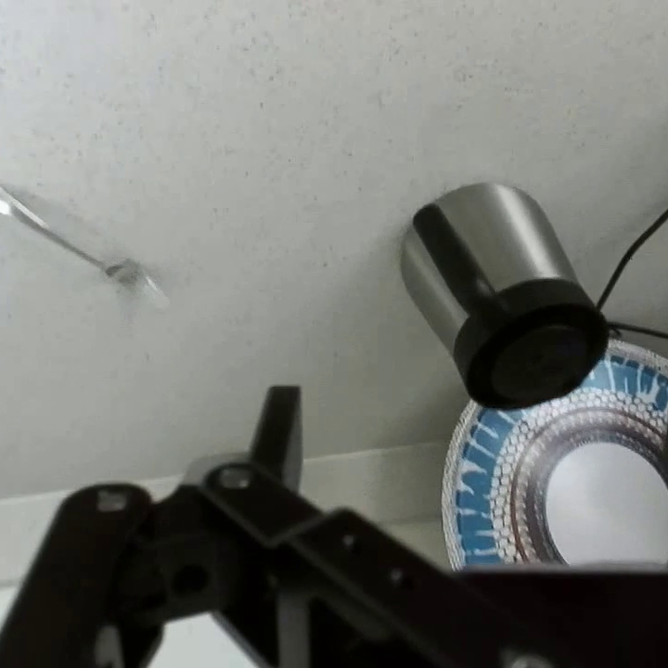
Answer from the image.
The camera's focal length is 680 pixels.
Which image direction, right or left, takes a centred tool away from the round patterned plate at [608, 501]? Left
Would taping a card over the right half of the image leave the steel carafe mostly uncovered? No
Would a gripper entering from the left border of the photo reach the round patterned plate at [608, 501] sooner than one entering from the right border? No
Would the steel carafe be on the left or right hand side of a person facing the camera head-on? Left
